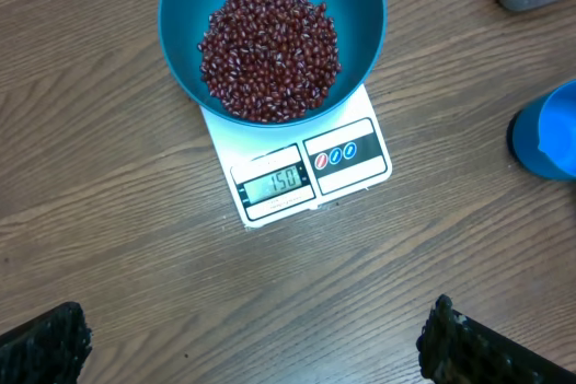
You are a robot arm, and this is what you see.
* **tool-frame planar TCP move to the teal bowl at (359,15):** right: 81 mm; up: 79 mm
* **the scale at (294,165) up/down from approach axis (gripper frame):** down: 49 mm
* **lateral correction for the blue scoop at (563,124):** right
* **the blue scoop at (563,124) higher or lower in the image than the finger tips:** higher
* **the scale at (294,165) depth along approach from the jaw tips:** 246 mm
